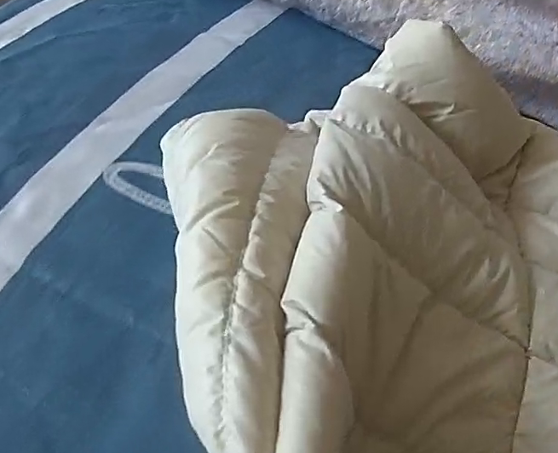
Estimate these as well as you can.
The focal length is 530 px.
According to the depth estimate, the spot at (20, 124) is twenty-six centimetres from the camera.
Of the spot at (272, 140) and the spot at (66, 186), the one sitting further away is the spot at (66, 186).
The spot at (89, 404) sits seventeen centimetres from the camera.
